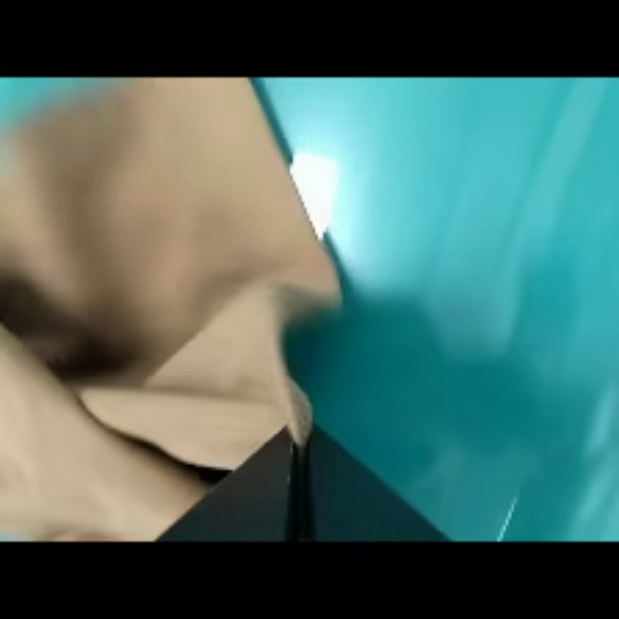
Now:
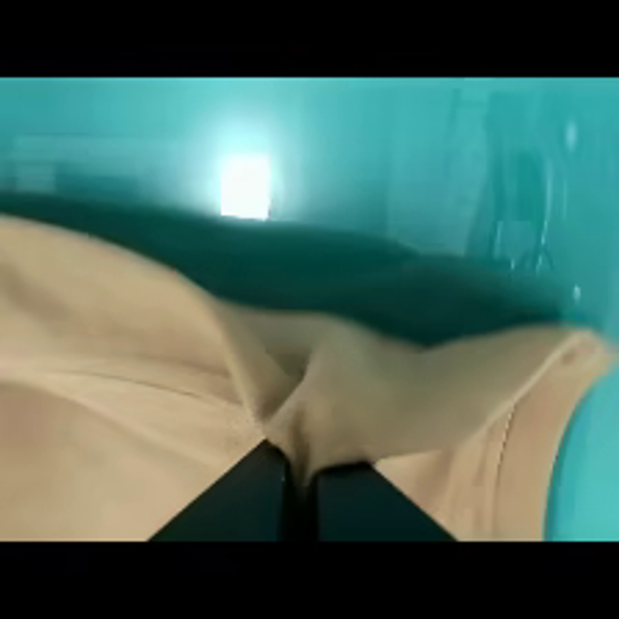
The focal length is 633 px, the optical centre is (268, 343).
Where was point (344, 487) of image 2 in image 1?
on the gripper
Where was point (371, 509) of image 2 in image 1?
on the gripper
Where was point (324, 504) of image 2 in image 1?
on the gripper
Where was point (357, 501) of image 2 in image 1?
on the gripper
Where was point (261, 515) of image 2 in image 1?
on the gripper
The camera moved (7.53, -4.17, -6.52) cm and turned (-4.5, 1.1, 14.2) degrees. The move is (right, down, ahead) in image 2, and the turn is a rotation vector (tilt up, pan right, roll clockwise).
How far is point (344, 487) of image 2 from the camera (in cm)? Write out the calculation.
In image 1: it moves with the camera, so can't triangulate
Estimated depth ≈ 12.7 cm
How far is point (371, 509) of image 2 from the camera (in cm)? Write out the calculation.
In image 1: it moves with the camera, so can't triangulate
Estimated depth ≈ 11.6 cm
